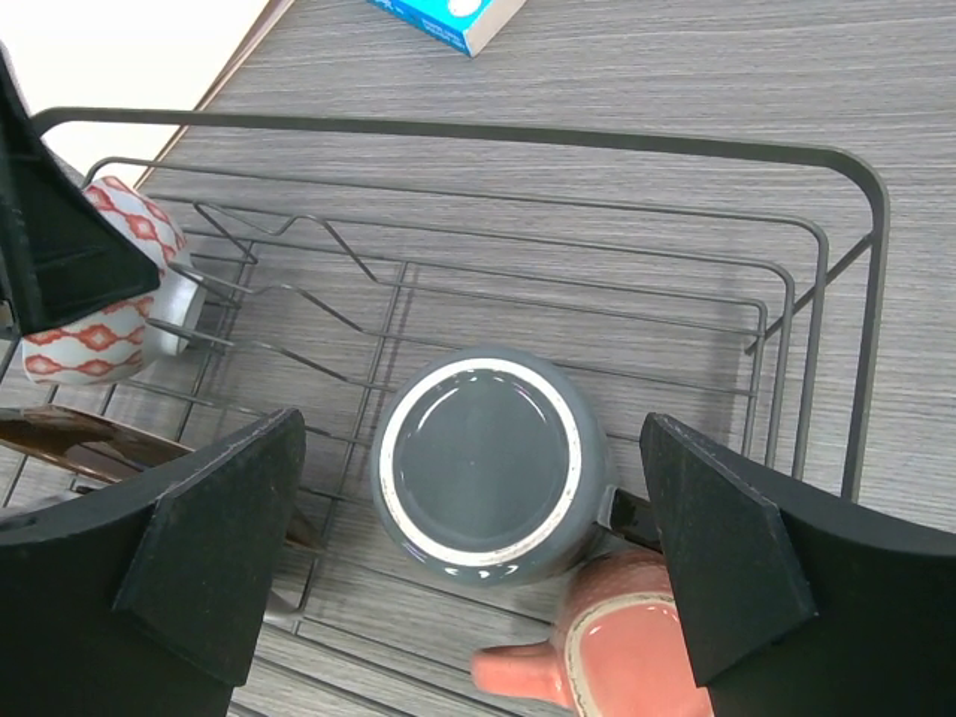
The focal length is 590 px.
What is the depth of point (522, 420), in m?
0.200
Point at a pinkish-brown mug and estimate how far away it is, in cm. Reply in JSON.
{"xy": [613, 660], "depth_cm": 16.9}
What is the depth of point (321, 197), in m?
0.389
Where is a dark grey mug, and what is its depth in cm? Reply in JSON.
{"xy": [496, 489], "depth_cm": 19.6}
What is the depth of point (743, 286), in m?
0.306
